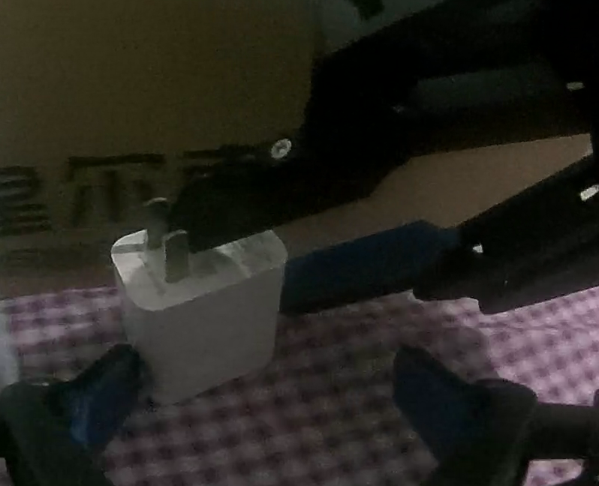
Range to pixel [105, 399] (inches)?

Roughly 4.5 inches.

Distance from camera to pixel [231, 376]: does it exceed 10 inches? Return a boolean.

False

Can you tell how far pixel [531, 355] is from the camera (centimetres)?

Roughly 19.4 centimetres.

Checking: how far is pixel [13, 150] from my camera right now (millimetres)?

Roughly 141 millimetres.

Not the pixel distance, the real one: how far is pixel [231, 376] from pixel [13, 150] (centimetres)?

Roughly 9.2 centimetres.

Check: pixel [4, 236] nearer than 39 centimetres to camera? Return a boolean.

True

